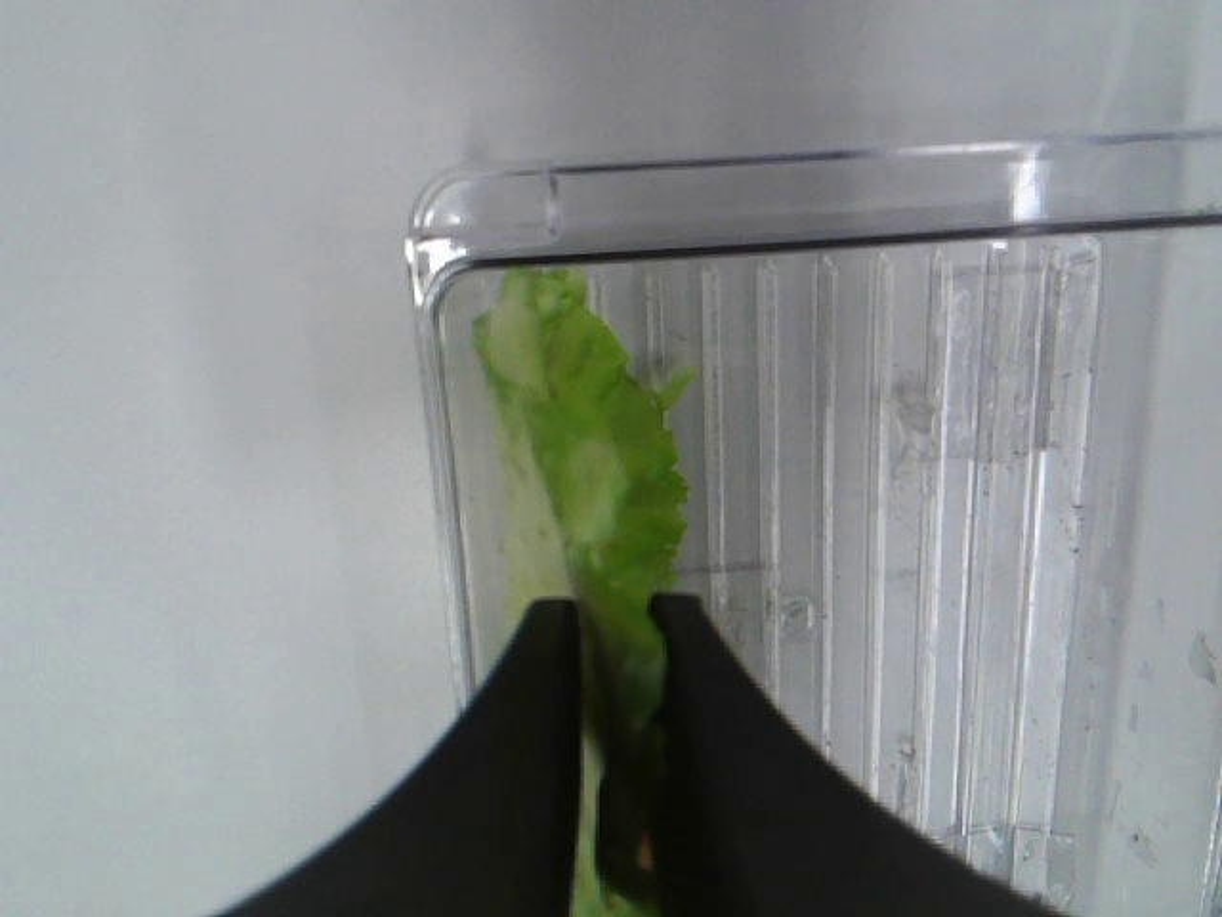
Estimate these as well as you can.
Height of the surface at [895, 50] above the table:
0 inches
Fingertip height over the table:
3 inches
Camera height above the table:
7 inches
